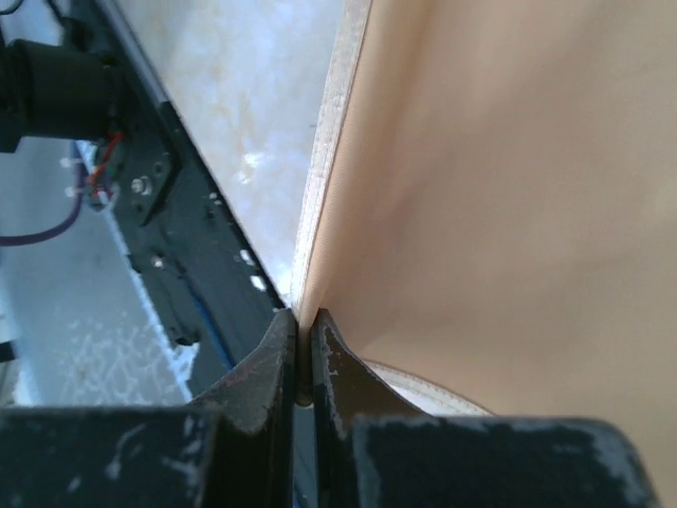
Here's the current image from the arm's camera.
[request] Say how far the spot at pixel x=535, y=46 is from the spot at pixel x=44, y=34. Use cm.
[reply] Approximately 44.3 centimetres
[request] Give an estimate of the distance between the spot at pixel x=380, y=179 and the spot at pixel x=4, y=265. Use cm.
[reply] Approximately 63.2 centimetres
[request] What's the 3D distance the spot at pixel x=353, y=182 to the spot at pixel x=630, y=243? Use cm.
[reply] Approximately 9.6 centimetres
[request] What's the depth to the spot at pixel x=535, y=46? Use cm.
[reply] Approximately 15.7 centimetres
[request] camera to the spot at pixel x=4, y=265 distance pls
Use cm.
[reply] Approximately 59.6 centimetres
